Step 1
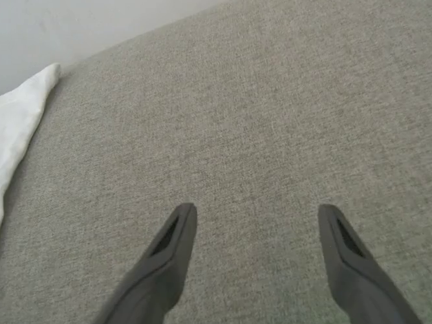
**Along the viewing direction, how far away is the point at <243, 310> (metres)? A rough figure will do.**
0.11 meters

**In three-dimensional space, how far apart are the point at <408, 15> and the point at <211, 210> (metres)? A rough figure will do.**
0.16 meters

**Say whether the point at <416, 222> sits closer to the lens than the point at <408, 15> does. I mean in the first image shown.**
yes

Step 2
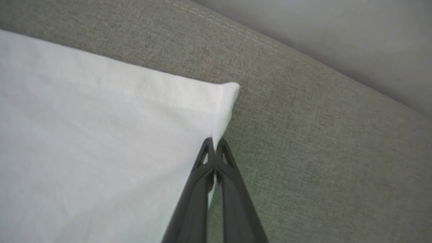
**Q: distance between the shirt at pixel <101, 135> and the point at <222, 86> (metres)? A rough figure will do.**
0.08 meters

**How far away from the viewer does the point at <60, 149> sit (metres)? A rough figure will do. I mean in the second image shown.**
0.10 meters

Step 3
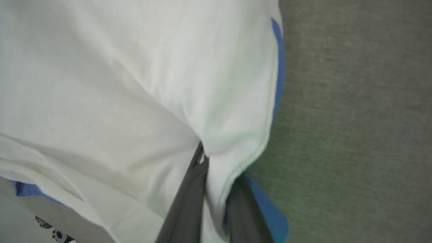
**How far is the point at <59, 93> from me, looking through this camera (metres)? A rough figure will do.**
0.15 meters

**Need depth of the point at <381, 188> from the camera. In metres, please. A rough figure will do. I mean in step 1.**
0.12 meters

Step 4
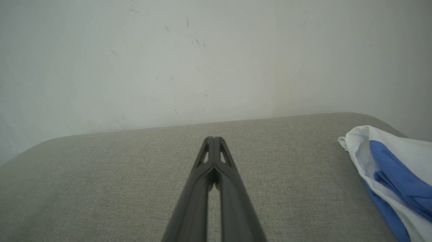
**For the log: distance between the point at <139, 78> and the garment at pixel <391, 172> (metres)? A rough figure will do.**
0.63 meters

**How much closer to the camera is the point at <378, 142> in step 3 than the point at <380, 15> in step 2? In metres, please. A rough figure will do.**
0.05 meters

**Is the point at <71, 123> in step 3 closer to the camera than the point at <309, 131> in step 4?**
yes

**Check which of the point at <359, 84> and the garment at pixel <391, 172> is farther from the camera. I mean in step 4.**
the point at <359, 84>

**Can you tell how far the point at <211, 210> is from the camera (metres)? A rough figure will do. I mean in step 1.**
0.14 meters

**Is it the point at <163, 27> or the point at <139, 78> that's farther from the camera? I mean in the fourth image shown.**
the point at <139, 78>

